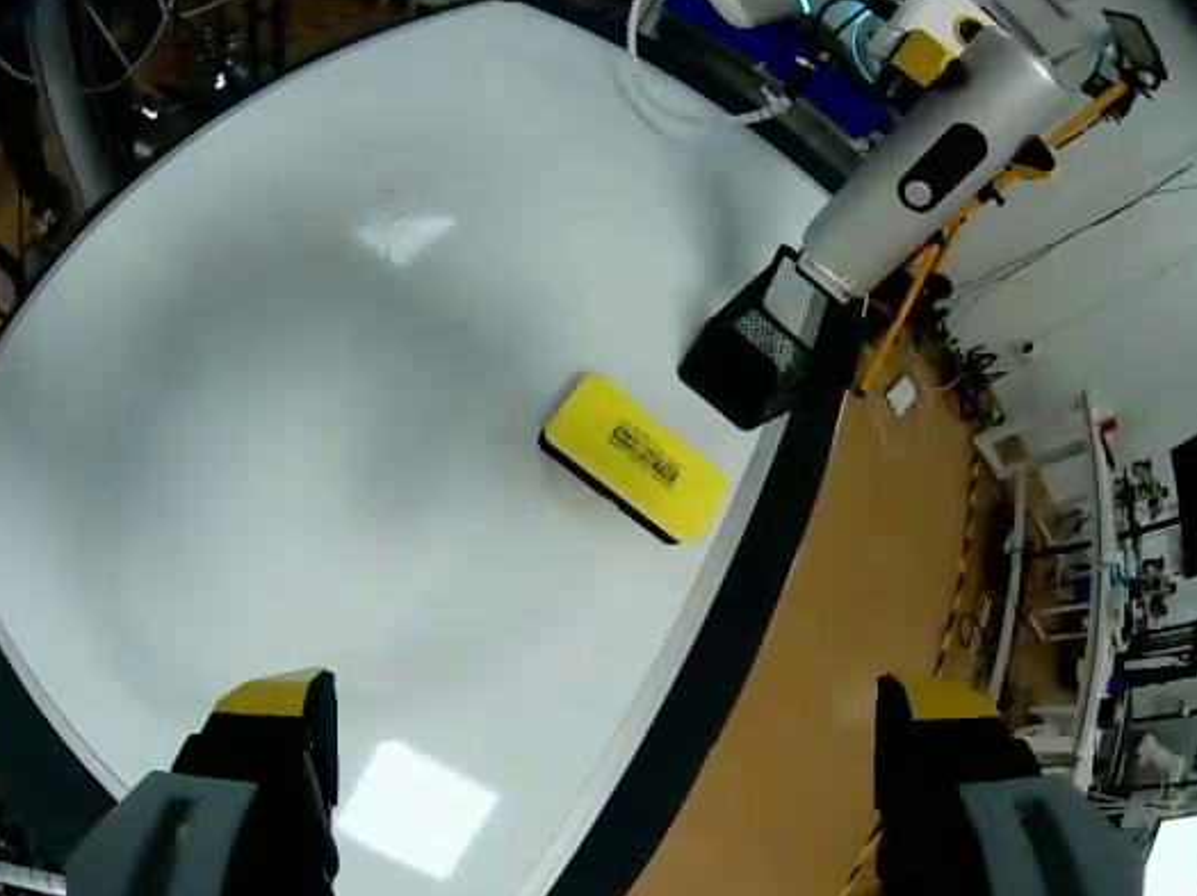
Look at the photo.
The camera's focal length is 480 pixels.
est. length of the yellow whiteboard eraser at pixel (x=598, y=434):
0.112 m
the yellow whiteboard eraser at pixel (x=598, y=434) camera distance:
0.269 m
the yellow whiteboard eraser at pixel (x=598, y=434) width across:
0.054 m
